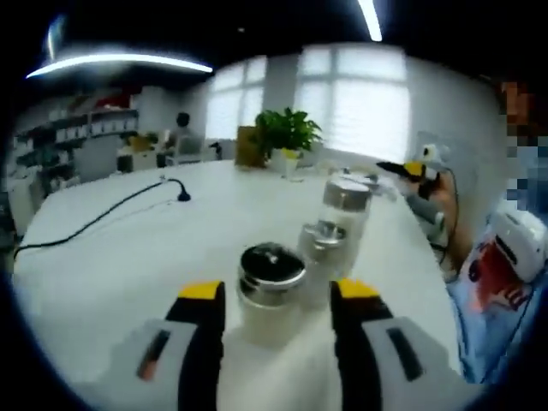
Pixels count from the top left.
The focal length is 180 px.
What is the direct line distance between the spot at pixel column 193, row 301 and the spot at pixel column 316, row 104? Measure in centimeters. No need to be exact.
~277 cm
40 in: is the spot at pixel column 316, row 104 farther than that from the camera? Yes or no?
yes
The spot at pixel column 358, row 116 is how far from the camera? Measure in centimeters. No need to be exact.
~204 cm
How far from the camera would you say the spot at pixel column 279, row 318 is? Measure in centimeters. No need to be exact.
~10 cm
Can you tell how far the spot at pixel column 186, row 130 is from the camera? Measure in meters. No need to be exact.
~2.23 m
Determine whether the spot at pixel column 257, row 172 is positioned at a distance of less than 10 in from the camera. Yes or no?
no
